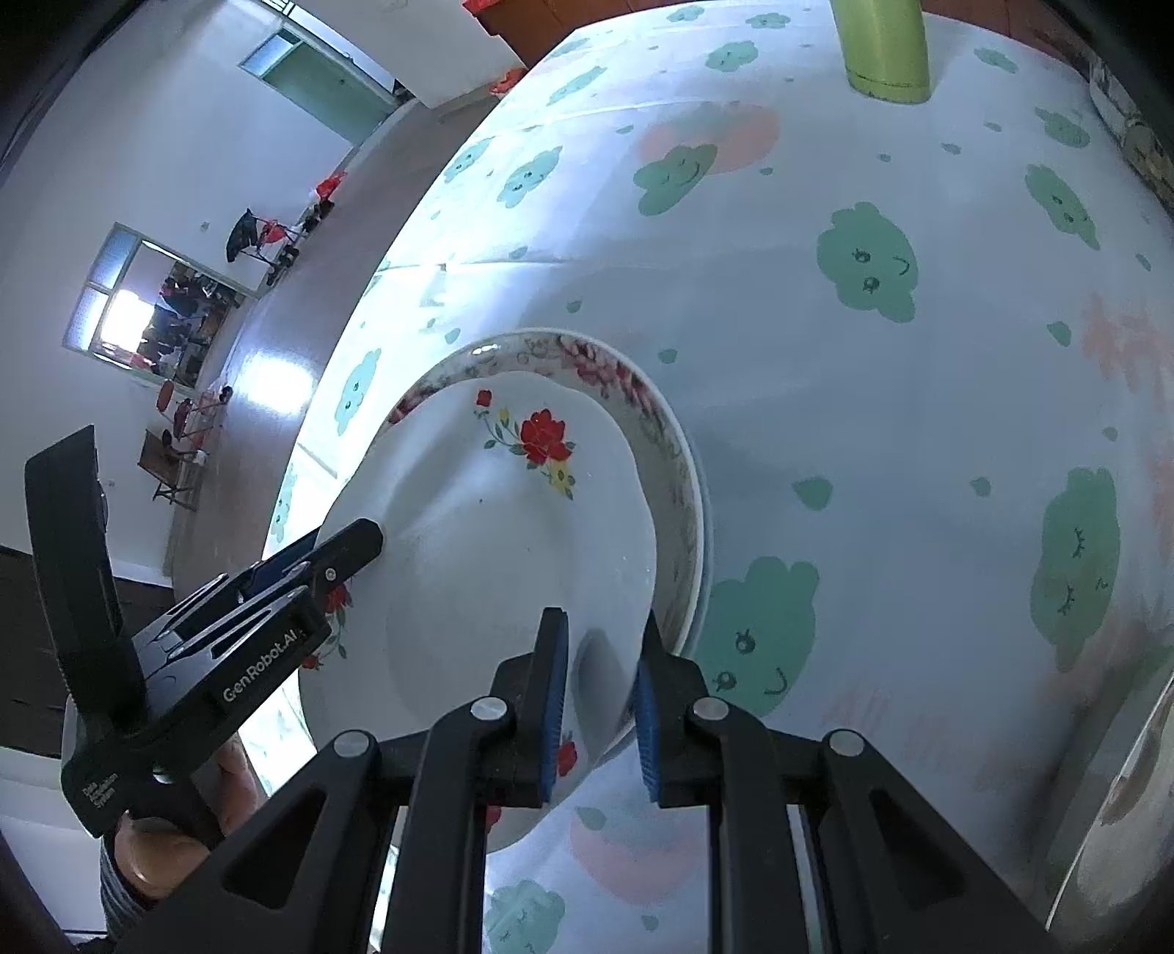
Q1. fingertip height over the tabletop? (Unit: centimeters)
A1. The tool tip's height over the tabletop is 3.7 centimeters.

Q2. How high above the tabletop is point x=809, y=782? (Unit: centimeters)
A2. Measured up from the tabletop, point x=809, y=782 is at 7.5 centimeters.

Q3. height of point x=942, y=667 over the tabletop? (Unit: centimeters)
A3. Measured up from the tabletop, point x=942, y=667 is at 0.0 centimeters.

